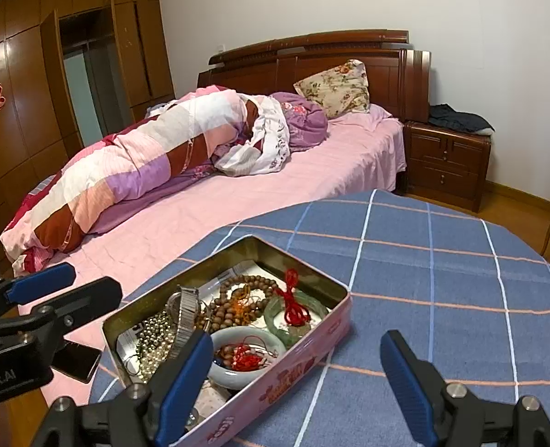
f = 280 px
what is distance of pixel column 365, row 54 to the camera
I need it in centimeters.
153.3 cm.
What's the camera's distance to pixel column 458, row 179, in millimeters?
1377 mm.
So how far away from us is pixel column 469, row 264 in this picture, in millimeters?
282 mm.
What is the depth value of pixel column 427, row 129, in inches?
54.9 in.
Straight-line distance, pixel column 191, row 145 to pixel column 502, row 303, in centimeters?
96.3 cm.
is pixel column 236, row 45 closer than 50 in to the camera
No.
